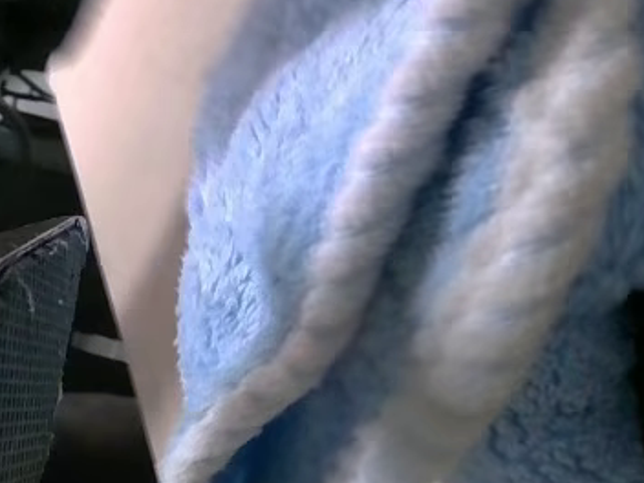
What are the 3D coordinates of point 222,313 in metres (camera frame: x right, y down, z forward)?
(-0.012, 0.008, 0.086)

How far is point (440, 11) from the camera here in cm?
6.1

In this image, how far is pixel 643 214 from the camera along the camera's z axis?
6.6 centimetres

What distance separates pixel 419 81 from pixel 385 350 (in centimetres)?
2.5

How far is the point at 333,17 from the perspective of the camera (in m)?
0.09

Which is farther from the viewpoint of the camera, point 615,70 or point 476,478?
point 476,478

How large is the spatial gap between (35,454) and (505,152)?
57mm

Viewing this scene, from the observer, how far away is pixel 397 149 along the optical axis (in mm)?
64

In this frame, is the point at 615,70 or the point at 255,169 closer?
the point at 615,70

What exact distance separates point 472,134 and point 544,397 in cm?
3.1

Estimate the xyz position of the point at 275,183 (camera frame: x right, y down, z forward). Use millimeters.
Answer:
(-5, -6, 80)

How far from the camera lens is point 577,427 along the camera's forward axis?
8.2 centimetres

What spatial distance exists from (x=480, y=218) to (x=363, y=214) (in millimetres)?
10

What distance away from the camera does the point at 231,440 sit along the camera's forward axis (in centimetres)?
7.5

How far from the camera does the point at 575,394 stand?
0.08 meters

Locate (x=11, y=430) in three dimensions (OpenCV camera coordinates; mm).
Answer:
(-31, 19, 71)

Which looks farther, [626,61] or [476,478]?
[476,478]

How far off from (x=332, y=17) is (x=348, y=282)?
1.51 inches

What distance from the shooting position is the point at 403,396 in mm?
67

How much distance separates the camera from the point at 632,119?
62 millimetres
